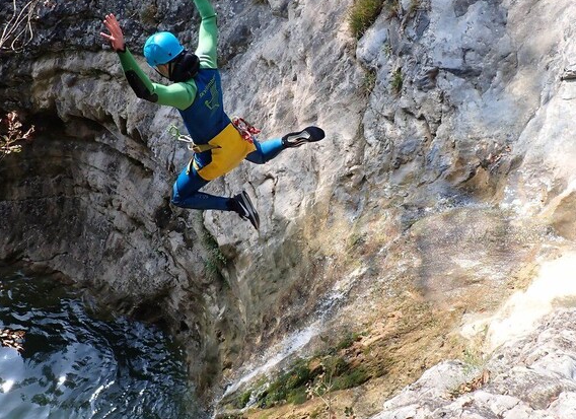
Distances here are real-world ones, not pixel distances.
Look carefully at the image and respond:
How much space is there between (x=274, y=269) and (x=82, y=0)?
6.24 metres

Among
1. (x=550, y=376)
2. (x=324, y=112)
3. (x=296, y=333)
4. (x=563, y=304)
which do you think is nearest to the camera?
(x=550, y=376)

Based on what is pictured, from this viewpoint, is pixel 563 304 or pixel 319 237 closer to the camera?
pixel 563 304

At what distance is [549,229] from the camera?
14.8 feet

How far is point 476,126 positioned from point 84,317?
24.8 feet

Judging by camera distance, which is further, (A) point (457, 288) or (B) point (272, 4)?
(B) point (272, 4)

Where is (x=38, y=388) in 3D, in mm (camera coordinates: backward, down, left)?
(-8327, 2502, 3509)

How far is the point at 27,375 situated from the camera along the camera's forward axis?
8.50 m

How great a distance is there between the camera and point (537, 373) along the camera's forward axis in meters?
3.06

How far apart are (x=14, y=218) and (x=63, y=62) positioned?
3527 millimetres

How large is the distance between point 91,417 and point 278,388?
3716mm

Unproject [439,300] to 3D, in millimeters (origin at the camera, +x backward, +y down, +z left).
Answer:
(-4575, 695, -1156)

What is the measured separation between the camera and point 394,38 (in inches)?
243

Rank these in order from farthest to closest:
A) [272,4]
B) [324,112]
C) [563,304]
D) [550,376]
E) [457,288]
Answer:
1. [272,4]
2. [324,112]
3. [457,288]
4. [563,304]
5. [550,376]

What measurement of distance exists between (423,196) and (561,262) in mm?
1442

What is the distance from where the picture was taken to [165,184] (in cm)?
911

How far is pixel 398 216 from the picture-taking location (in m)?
5.41

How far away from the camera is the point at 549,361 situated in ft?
10.3

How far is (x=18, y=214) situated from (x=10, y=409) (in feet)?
16.1

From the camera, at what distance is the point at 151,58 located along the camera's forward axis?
473cm

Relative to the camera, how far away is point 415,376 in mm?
4242

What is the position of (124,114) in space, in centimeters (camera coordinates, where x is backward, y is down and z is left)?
(-942, -153, 262)

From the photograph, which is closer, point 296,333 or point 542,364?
point 542,364
